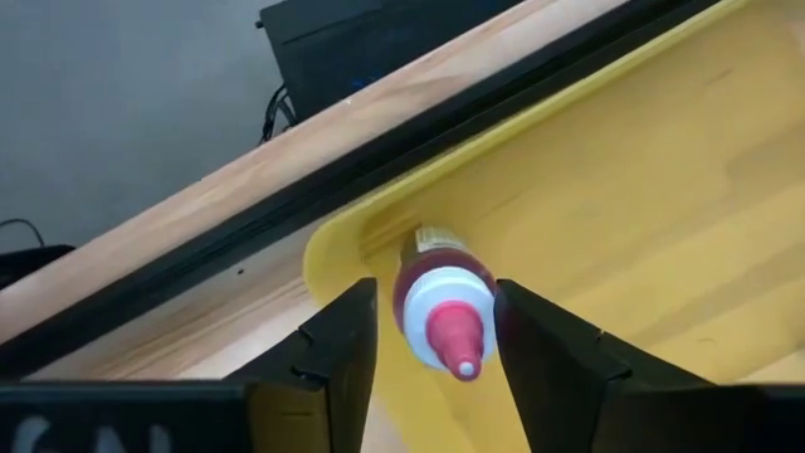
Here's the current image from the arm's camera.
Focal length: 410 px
Operator: how far r the fingers from the pink cap at (455, 334)
Robot: 0.6 in
